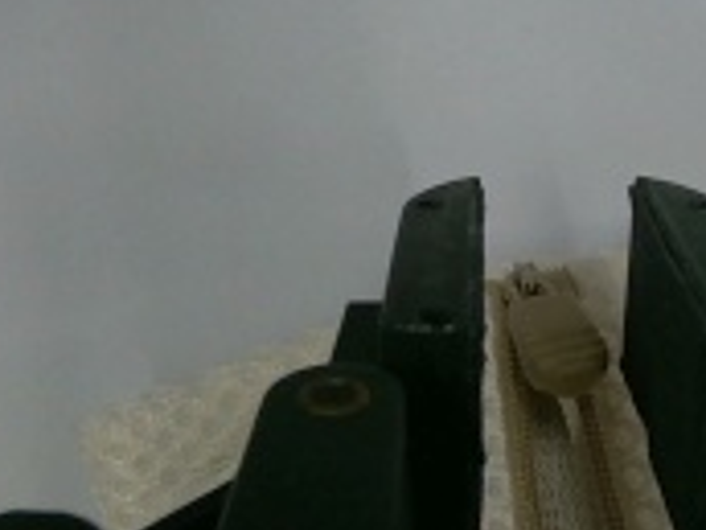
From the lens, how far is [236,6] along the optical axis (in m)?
0.150

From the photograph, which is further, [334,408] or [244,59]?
[244,59]

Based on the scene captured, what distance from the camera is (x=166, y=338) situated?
0.145 meters

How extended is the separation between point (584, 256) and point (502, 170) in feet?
0.062

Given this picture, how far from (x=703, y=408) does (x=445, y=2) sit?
0.093 metres

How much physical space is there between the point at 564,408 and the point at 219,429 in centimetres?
4.6

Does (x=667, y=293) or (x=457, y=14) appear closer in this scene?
(x=667, y=293)

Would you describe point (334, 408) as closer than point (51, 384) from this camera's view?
Yes

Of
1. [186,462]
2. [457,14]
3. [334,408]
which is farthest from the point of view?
[457,14]

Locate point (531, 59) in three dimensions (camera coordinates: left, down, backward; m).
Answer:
(-0.029, -0.033, -0.141)

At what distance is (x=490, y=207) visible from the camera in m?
0.139

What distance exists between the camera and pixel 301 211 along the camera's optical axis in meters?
0.144

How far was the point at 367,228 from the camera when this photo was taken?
0.142 meters

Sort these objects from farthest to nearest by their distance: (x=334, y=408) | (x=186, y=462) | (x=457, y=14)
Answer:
1. (x=457, y=14)
2. (x=186, y=462)
3. (x=334, y=408)

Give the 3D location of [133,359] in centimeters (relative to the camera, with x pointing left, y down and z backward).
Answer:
(3.3, 1.4, -14.5)

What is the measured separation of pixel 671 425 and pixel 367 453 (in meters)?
0.032

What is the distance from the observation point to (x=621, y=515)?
0.100 metres

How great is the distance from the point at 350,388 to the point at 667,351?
31 millimetres

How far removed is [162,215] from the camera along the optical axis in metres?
0.147

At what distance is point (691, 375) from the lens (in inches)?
2.95

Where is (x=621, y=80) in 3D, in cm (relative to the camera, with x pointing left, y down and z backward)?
(-4.3, -3.0, -13.8)

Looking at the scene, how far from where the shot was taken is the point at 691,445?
0.075 m

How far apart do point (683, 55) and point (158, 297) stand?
92 mm
